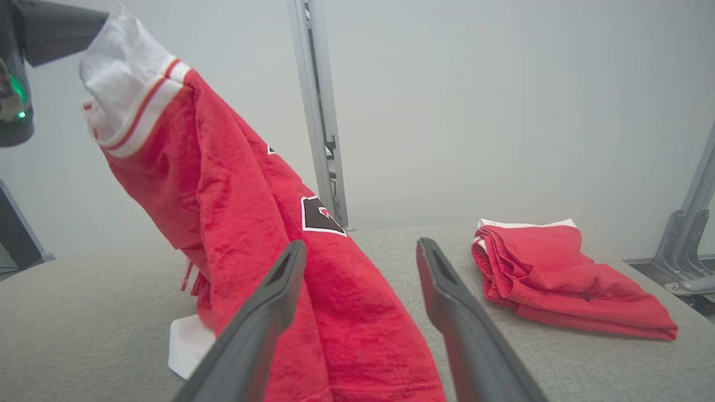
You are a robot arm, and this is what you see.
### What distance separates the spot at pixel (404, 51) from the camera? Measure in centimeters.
61.6 centimeters

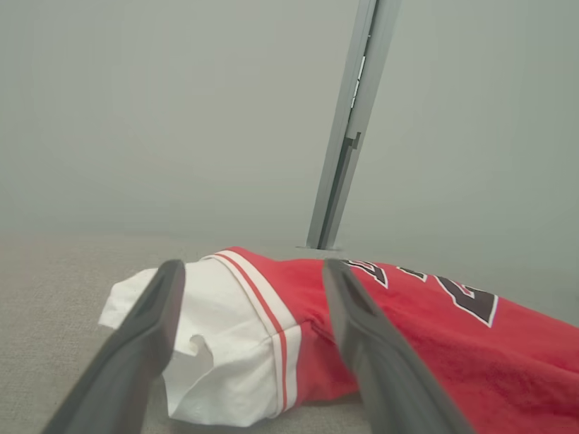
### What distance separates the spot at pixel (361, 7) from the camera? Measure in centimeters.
64.9 centimeters

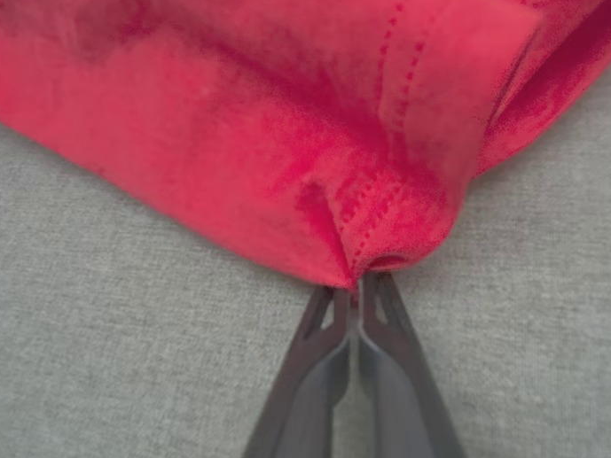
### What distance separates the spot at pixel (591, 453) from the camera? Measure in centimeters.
6.9 centimeters

